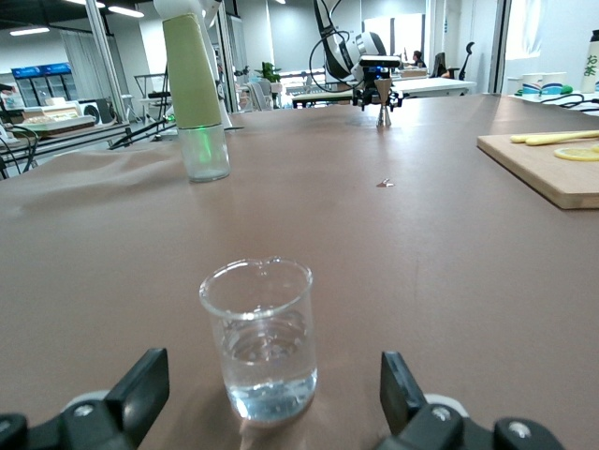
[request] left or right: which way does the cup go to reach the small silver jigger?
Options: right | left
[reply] right
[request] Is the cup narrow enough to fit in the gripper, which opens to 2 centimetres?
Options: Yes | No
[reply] No
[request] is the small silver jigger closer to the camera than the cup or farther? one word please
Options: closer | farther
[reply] farther
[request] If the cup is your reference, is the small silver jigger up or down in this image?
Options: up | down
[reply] up
